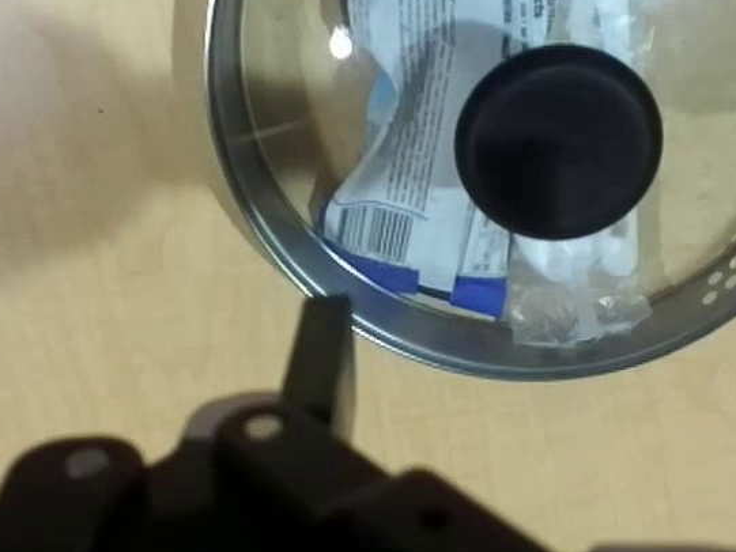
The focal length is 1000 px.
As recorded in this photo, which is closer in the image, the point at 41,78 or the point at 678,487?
the point at 41,78

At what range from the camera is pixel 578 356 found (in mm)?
353

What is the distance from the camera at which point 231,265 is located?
372mm

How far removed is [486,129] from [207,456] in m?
0.156

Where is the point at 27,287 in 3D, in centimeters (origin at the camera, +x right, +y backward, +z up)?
(-12.6, -38.2, -0.4)

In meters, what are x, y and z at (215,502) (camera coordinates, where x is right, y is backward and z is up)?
(-0.017, -0.114, -0.025)

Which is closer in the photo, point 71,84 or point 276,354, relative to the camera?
point 71,84

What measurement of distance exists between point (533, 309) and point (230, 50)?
0.139m

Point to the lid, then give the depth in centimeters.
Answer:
(559, 142), 25.2 centimeters

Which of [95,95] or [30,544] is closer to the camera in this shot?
[30,544]

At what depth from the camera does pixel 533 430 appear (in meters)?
0.395

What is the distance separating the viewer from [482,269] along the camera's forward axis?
13.78 inches

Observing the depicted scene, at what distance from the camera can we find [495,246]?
0.343m

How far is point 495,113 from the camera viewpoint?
0.249 m

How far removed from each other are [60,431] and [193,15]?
0.180 metres

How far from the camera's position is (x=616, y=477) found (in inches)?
15.83

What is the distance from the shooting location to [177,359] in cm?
39.2

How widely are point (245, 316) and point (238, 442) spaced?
0.270 m
